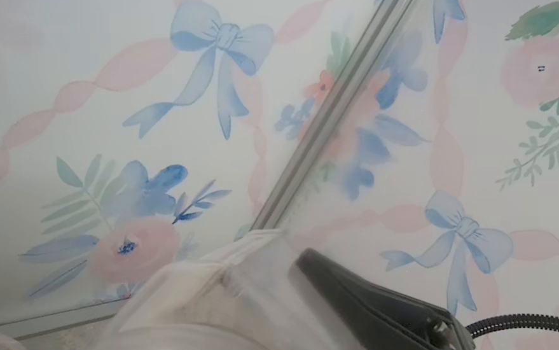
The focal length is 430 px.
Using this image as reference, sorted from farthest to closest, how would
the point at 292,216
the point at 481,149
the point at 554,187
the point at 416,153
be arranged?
the point at 292,216
the point at 416,153
the point at 481,149
the point at 554,187

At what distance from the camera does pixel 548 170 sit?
54.0 centimetres

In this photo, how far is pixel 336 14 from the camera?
635 millimetres

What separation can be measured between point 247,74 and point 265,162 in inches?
6.53

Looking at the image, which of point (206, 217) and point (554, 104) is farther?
point (206, 217)

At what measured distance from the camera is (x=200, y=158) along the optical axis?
0.627 m

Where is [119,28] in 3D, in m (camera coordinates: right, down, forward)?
(-0.145, -0.123, 0.463)

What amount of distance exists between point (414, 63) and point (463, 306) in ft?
1.172

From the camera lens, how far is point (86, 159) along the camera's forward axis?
515mm

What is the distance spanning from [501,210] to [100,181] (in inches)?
20.58

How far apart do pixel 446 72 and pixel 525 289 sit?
1.052 ft

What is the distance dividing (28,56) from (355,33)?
432mm

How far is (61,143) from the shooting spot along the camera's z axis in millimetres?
487

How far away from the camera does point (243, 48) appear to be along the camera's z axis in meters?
0.568

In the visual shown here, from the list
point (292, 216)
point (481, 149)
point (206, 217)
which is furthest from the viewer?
point (292, 216)

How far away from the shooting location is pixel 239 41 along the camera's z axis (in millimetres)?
559

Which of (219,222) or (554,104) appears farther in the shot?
(219,222)

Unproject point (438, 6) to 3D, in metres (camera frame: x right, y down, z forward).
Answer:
(0.240, -0.231, 0.656)

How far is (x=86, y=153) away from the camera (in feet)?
1.676

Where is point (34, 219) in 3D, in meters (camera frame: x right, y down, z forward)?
(-0.263, 0.052, 0.515)

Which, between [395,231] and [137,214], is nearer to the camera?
[137,214]

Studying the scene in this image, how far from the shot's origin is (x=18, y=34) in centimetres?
41.3

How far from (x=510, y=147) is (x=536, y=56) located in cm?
11.5
